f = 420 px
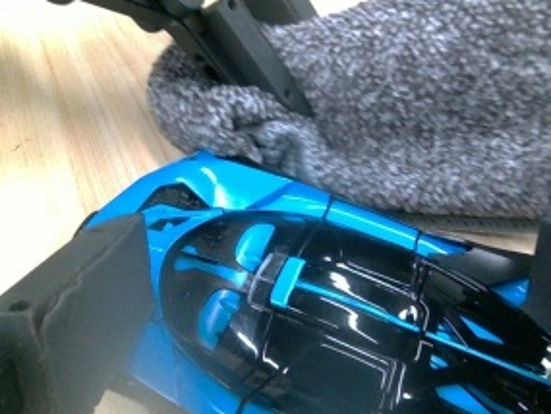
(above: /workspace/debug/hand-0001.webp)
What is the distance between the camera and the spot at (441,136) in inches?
4.3
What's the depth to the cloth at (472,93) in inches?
4.0
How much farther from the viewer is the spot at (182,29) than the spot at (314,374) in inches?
0.9
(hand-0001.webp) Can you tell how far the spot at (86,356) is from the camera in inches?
2.7
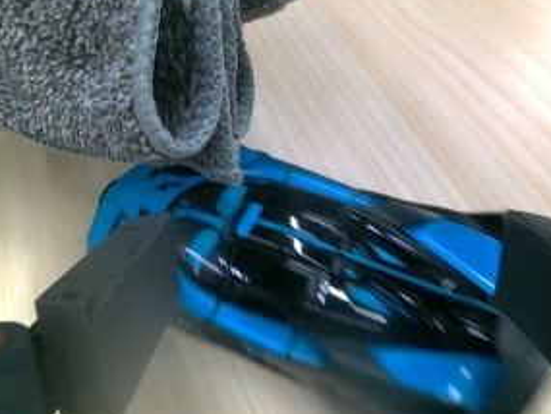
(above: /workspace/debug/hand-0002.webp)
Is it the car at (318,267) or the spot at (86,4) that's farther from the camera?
car at (318,267)
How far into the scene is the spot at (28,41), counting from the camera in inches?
4.3
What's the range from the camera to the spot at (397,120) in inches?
7.4
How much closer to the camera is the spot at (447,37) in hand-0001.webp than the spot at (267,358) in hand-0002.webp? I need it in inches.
0.9
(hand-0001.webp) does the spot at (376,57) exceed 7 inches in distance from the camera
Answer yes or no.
no
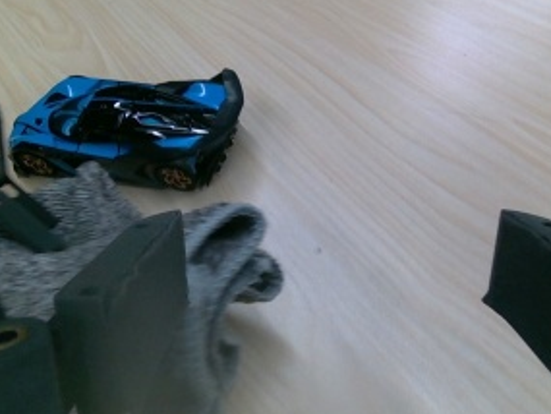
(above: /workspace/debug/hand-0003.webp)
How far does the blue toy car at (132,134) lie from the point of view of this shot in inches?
9.1
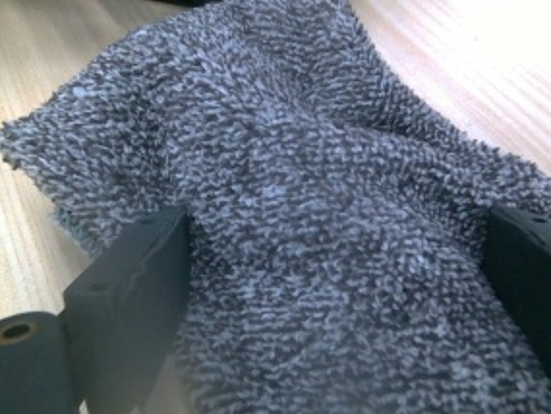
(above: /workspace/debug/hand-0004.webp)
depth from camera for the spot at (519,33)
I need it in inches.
6.2
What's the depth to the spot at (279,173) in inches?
3.7
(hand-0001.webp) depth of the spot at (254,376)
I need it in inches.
3.4
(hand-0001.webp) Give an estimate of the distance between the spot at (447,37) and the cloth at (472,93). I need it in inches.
0.6
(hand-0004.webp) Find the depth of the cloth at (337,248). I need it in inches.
3.3
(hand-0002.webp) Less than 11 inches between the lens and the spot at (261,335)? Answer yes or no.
yes
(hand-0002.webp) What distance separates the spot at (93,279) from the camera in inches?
2.6
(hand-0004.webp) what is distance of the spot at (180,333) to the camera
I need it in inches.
3.3
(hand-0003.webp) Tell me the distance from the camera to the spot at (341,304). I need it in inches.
7.5
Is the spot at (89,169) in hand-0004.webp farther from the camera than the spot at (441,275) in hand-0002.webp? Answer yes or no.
no
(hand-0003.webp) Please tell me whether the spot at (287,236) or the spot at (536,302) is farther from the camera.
spot at (287,236)
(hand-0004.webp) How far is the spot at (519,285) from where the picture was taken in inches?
3.1
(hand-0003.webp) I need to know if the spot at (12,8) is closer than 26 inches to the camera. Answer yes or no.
yes
